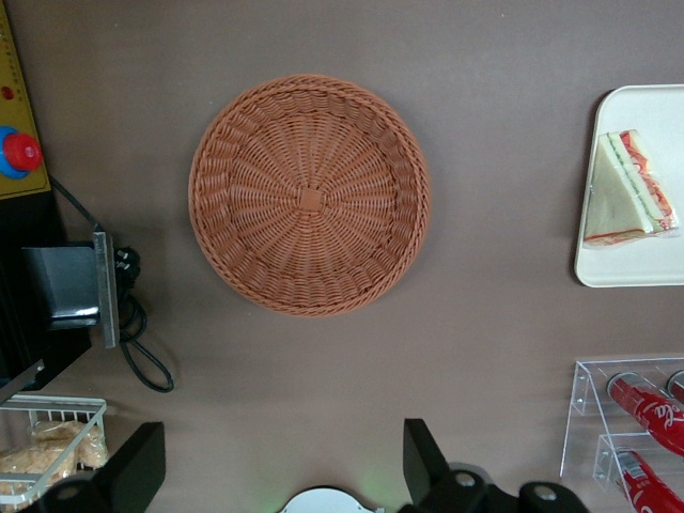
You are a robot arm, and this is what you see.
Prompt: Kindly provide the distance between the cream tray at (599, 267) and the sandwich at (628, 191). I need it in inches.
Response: 5 inches

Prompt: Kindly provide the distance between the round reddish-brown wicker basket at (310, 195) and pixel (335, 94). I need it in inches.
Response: 5 inches

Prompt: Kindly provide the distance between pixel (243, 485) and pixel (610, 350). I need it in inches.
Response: 25 inches

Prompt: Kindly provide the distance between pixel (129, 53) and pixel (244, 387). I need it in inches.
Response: 19 inches

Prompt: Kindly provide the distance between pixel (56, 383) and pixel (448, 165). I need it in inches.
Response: 26 inches

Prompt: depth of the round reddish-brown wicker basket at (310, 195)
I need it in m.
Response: 0.54 metres

